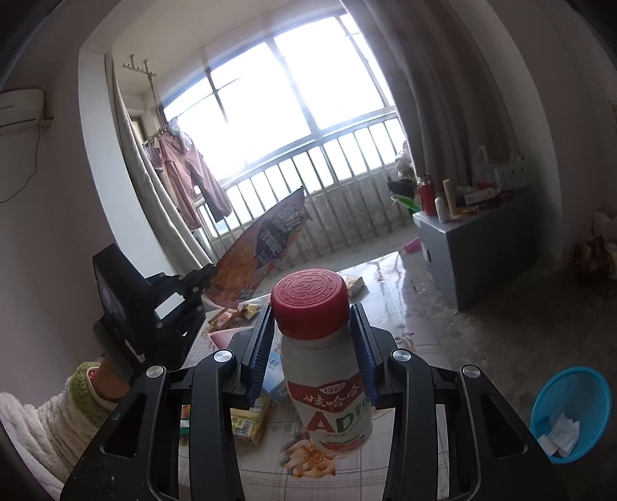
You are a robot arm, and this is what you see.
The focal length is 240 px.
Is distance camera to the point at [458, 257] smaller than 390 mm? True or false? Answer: false
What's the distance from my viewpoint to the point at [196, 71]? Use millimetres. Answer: ~1717 mm
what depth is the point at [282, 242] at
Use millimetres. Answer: ~341 mm
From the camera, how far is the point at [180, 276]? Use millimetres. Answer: ~261 mm
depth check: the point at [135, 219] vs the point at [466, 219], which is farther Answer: the point at [135, 219]
